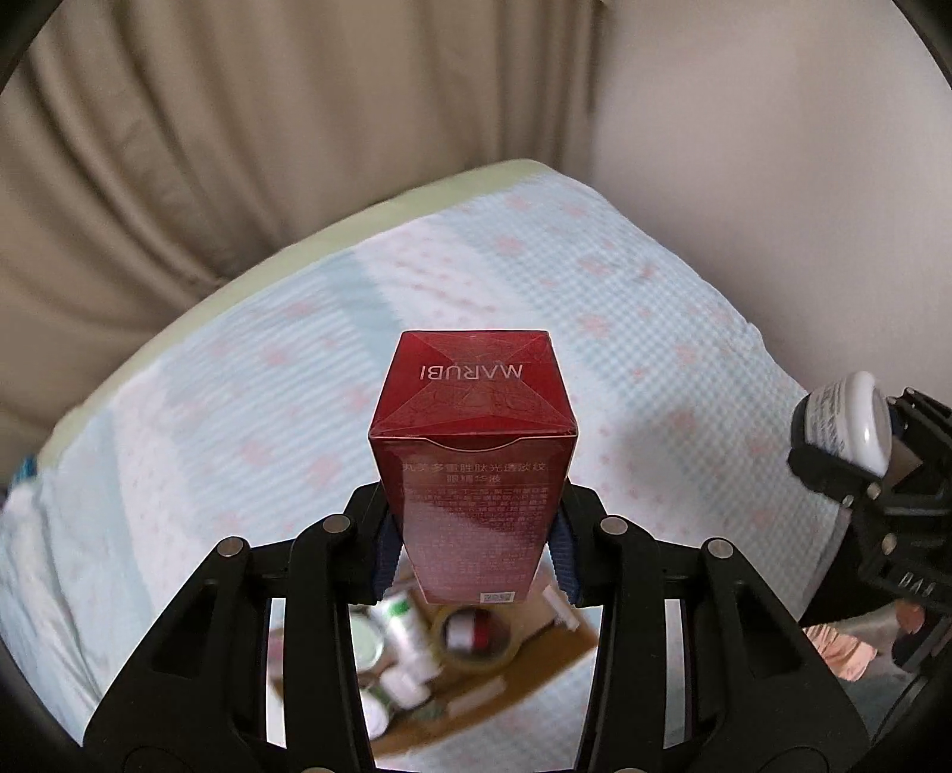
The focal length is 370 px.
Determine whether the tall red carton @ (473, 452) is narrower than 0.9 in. no
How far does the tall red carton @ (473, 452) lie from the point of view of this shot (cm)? The tall red carton @ (473, 452) sits about 7.4 cm away.
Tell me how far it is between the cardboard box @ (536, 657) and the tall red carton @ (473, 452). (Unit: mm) 356 mm or so.
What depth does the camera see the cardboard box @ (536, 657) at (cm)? It's 28.7 cm away.
